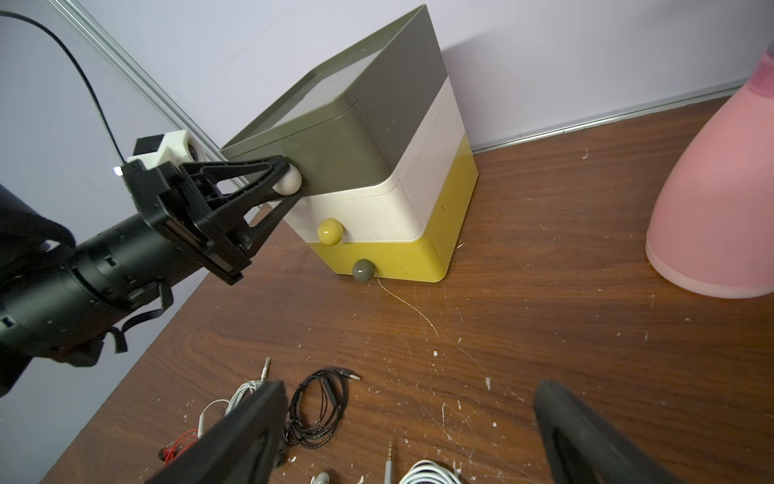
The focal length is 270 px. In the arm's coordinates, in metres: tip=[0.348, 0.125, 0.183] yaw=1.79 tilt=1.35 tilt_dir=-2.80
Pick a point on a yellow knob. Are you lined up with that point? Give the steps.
Yellow knob: pixel (330, 231)
Going straight down, the gripper lands: below the image
Offset right in the image ~ -0.109 m
Offset up in the image ~ 0.193 m
Image right, in the arm's axes = (cos(yaw), sin(yaw)) = (cos(1.79), sin(1.79)) = (-0.217, 0.976)
Image up, in the arm's axes = (-sin(yaw), cos(yaw)) = (-0.976, -0.217)
Move = offset right * image right + offset up * image up = -0.109 * (-0.217, 0.976) + 0.193 * (-0.976, -0.217) = (-0.165, -0.148) m
Target = tip + move = (0.348, 0.125) + (-0.165, -0.148) = (0.183, -0.023) m
Distance to move = sqrt((-0.165)**2 + (-0.148)**2) = 0.222 m
Lined up (within 0.02 m)? 0.222 >= 0.02, so no
